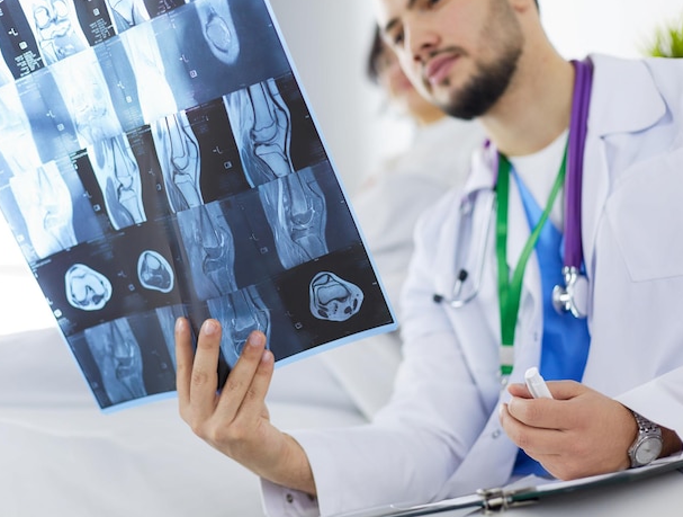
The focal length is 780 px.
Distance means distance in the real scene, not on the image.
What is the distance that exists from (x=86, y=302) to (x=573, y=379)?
2.28 ft

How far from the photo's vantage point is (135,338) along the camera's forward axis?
0.95 m

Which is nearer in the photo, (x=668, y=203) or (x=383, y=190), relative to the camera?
(x=668, y=203)

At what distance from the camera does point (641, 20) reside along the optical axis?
1744 mm

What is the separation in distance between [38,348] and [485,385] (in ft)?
2.40

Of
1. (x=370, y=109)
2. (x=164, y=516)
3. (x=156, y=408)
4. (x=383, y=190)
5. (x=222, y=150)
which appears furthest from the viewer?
(x=370, y=109)

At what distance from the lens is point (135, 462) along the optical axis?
111cm

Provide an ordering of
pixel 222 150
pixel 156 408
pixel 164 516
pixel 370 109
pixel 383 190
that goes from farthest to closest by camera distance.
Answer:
1. pixel 370 109
2. pixel 383 190
3. pixel 156 408
4. pixel 164 516
5. pixel 222 150

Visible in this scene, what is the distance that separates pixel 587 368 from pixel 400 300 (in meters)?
0.54

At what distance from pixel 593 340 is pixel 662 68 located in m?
0.45

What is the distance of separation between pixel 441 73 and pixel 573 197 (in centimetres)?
34

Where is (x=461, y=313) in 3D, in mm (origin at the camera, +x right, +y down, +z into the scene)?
(202, 93, 1305)

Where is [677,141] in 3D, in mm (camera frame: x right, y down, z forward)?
(479, -167, 1108)

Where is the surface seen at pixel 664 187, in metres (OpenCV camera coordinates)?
(0.44, -0.10, 1.07)

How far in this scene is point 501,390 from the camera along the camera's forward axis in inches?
47.3

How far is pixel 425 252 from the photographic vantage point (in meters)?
1.44

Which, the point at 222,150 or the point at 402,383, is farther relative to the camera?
the point at 402,383

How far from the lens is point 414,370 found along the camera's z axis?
1.32 m

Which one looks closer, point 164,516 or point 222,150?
point 222,150

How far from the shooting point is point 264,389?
899mm

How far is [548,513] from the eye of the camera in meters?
0.79

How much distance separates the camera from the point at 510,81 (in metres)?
1.33

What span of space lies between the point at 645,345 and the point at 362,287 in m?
0.43
